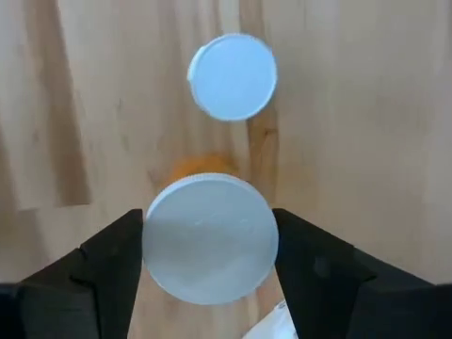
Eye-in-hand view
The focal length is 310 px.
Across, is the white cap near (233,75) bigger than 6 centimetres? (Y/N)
N
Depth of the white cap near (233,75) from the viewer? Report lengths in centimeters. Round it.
roughly 10 centimetres
